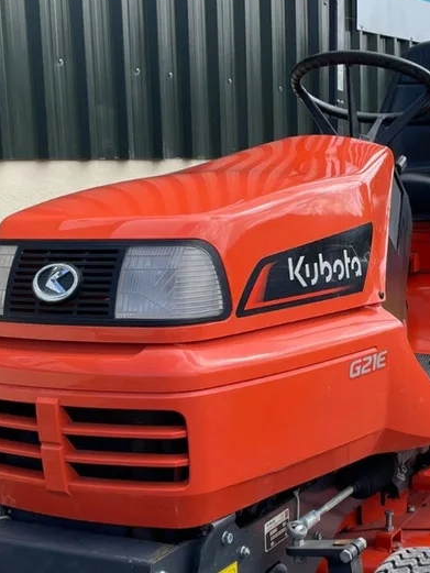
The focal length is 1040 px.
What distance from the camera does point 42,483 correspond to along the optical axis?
6.51ft

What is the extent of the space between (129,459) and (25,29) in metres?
3.22

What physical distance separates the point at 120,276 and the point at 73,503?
0.44m

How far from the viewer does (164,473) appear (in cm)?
186

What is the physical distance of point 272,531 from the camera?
2.16 m

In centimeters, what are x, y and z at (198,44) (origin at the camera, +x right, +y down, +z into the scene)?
(-8, -129, 567)

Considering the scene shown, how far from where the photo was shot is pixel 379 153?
241 centimetres

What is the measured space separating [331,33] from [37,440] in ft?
7.23

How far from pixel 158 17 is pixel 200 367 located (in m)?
3.88

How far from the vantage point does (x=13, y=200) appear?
4.70m

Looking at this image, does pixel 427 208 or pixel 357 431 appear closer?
pixel 357 431

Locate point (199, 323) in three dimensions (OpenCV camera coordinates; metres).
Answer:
(-0.03, 0.07, 1.86)

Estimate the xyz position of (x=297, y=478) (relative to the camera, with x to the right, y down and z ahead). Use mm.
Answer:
(166, 388, 2075)

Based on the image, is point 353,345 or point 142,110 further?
point 142,110

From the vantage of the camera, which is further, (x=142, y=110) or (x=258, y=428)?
(x=142, y=110)

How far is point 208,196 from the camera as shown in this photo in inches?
81.8

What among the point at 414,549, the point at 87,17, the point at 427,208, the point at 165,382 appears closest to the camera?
the point at 165,382

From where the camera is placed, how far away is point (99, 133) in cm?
509

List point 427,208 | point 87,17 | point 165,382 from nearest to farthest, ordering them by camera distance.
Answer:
point 165,382
point 427,208
point 87,17

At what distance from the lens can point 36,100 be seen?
4766mm

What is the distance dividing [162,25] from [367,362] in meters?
3.61

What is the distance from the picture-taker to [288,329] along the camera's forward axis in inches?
80.0

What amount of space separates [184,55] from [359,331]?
3688mm
